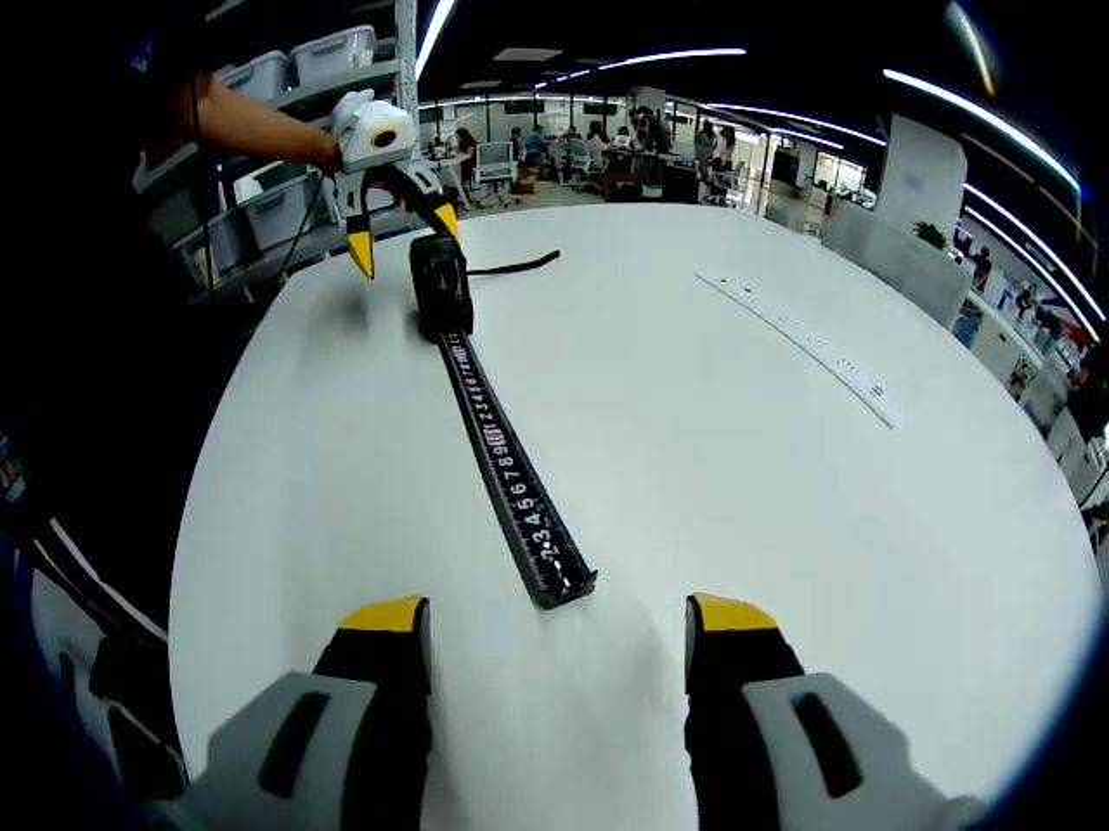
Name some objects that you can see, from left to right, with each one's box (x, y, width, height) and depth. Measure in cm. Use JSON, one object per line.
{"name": "metal shelf", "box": [191, 222, 156, 83], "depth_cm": 87.6}
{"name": "black tape measure", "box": [411, 234, 185, 375], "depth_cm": 15.2}
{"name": "white office chair", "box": [473, 142, 43, 64], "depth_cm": 319.6}
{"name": "white office chair", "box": [570, 138, 38, 54], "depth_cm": 398.3}
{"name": "white ruler", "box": [695, 272, 206, 157], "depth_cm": 36.0}
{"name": "white office chair", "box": [707, 163, 38, 43], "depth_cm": 413.4}

